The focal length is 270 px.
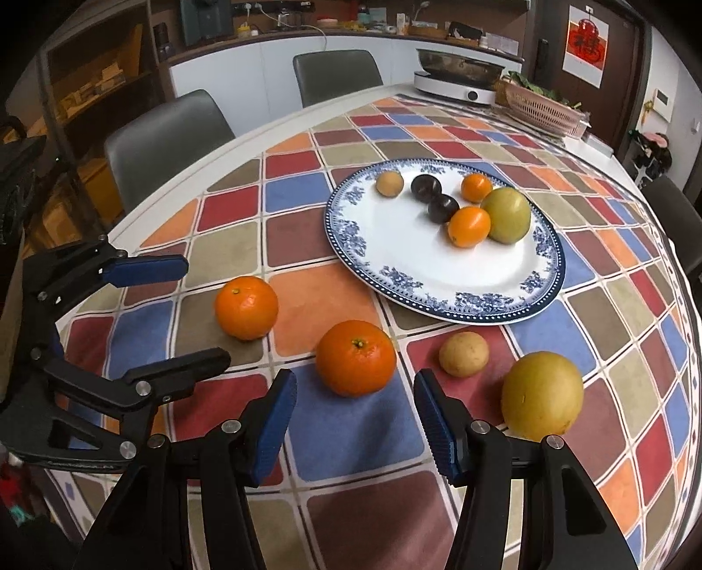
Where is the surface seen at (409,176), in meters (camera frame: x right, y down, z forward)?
(0.057, -0.134, 0.261)

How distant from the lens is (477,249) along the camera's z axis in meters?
0.202

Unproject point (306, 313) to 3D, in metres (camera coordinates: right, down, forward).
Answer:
(-0.032, 0.007, 0.175)

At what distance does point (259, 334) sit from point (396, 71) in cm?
205.0

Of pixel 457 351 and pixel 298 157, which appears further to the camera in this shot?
pixel 298 157

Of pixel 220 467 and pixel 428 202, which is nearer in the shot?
pixel 220 467

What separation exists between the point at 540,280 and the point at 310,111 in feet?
1.764

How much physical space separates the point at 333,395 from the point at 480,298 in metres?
0.112

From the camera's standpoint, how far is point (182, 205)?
26.5 centimetres

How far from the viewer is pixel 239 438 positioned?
71 mm

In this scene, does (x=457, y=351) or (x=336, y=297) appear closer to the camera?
(x=457, y=351)

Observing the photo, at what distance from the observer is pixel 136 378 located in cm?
8.0

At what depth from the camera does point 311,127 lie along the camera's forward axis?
38.6cm

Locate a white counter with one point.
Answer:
(263,70)

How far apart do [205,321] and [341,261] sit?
0.358 feet

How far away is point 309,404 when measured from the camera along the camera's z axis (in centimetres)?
14.1

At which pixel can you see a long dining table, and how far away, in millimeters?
(281,132), 382 millimeters

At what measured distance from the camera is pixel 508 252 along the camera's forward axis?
0.200m

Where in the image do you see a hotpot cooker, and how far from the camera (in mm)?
[456, 86], 487 mm

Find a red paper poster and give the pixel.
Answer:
(586, 44)

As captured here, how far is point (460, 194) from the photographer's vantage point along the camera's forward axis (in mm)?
247
